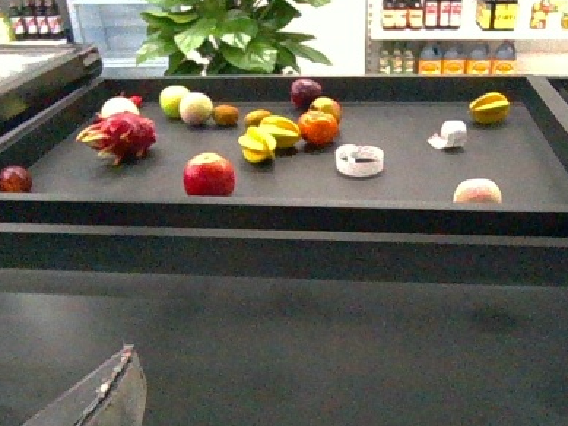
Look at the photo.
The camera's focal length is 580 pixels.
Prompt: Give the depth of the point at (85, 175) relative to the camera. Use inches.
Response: ~47.1 inches

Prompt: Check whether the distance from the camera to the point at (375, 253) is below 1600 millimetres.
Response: yes

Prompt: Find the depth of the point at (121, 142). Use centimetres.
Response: ~122.5 centimetres

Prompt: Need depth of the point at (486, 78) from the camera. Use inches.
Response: ~58.4 inches

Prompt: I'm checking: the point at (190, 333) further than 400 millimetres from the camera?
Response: yes

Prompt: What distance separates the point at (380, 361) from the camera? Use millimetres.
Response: ~697 millimetres

